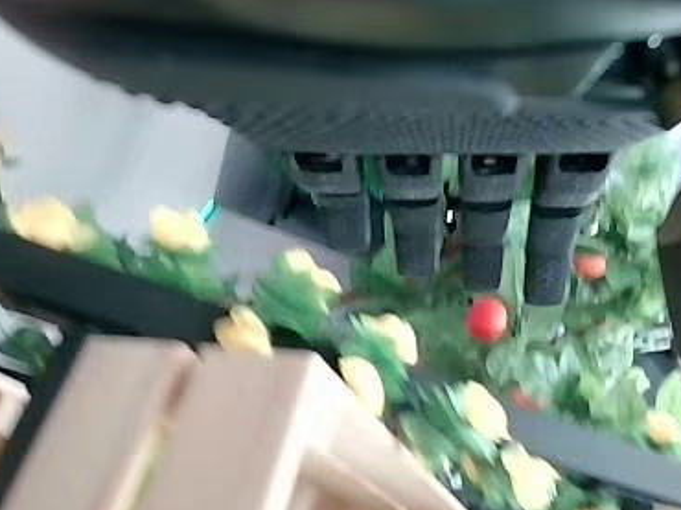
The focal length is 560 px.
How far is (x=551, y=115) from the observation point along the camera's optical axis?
6.1 cm

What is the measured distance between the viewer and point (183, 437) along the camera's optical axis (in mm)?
263

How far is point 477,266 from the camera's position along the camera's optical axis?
0.558 feet

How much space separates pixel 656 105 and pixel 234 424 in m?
0.236

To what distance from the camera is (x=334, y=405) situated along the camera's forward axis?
0.274 m

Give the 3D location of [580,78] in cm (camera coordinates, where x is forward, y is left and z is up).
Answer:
(5.5, -2.4, 1.8)

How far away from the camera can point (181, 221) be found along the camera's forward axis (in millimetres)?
385

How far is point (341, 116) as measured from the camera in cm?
6.6

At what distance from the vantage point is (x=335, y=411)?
0.913 feet

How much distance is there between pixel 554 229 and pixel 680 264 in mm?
71

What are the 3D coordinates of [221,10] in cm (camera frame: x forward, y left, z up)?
(5.0, 0.9, 1.9)

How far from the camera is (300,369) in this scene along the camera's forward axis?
0.268 meters

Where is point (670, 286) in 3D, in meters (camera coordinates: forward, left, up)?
(0.077, -0.049, -0.004)

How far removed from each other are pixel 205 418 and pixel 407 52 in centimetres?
24.4

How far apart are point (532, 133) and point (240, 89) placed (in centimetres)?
3.3

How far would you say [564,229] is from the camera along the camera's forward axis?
14.2 centimetres

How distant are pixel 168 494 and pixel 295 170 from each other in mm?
183
